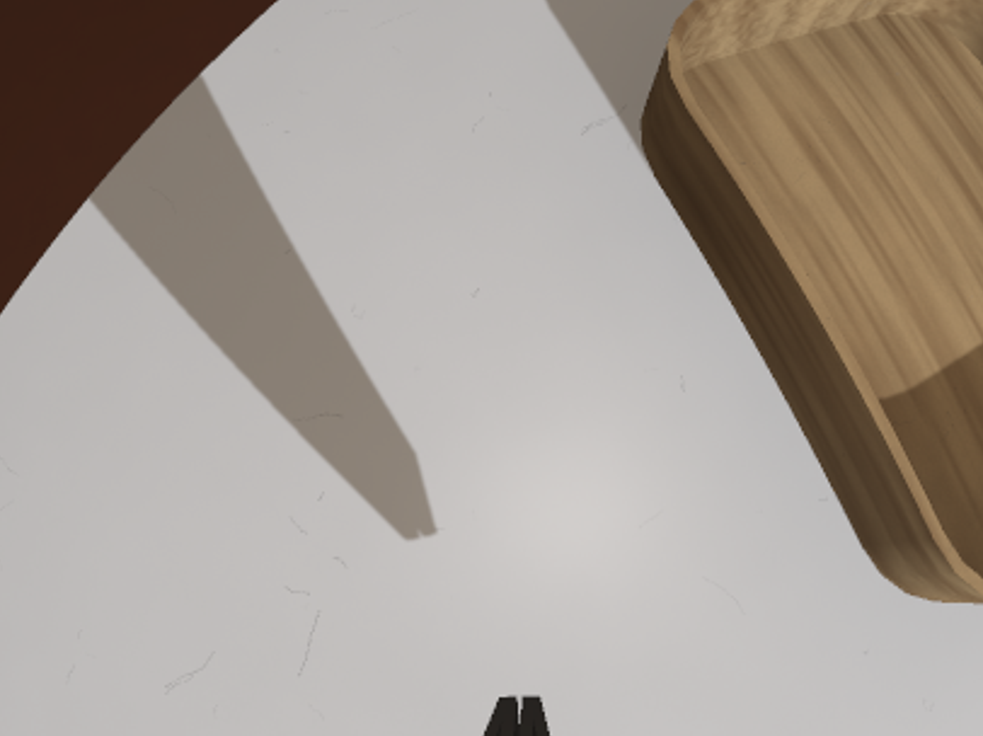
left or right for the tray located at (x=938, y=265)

Right, no doubt.

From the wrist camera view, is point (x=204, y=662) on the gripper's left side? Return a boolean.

true

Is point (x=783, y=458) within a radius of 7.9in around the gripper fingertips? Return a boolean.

true

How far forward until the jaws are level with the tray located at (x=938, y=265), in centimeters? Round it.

About 7cm.

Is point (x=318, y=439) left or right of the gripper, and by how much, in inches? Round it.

Something like 2in to the left.

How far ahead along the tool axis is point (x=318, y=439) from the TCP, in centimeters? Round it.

That'd be 4cm.

